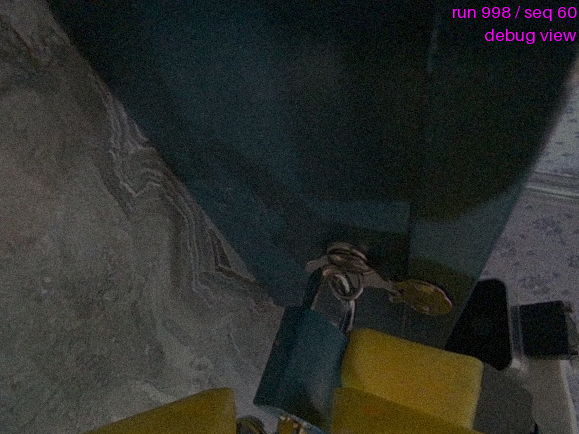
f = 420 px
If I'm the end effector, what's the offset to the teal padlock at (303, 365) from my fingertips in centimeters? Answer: right by 0.5, up by 0.3, forward by 1.2
